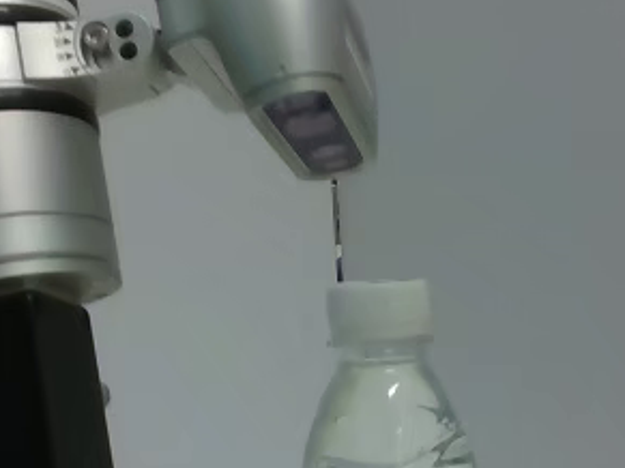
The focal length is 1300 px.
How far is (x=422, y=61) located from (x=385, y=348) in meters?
0.514

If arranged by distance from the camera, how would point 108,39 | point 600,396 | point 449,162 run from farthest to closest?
1. point 449,162
2. point 600,396
3. point 108,39

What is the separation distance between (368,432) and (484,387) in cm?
47.0

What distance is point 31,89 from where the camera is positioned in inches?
13.65

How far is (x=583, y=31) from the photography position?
755mm

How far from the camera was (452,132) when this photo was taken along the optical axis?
2.824ft

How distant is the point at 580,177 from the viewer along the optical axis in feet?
2.506

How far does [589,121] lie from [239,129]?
281mm

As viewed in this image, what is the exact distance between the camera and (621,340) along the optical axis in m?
0.743

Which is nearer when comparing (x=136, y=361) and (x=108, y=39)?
(x=108, y=39)

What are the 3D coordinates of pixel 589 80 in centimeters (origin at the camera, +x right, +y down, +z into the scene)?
(15.9, -8.8, 75.4)

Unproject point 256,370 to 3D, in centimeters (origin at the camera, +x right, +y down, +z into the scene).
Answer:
(-4.1, 10.0, 94.3)

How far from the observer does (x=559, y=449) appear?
31.22 inches

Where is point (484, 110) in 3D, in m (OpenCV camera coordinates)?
(0.110, -0.079, 0.832)

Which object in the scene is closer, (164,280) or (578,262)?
(578,262)

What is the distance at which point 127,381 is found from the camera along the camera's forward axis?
35.28 inches

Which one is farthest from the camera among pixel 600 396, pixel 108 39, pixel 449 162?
pixel 449 162

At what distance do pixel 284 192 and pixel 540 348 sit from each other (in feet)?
0.807

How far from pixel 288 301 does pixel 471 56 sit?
0.767 feet

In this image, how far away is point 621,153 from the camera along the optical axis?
0.737 meters

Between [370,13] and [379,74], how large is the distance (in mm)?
44

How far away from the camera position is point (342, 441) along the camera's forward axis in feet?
1.288

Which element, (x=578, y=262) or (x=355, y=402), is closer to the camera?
(x=355, y=402)
